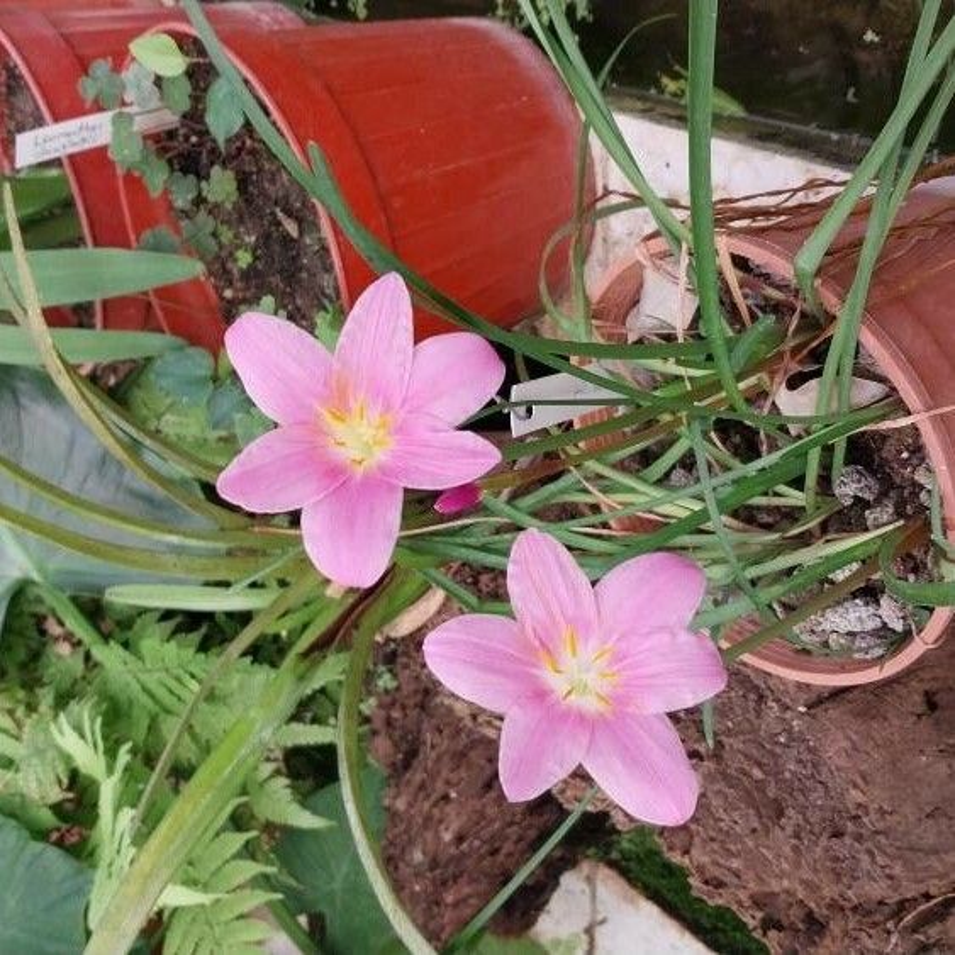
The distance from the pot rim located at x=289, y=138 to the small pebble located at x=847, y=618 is 215 millimetres.
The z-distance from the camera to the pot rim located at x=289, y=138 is 528 millimetres.
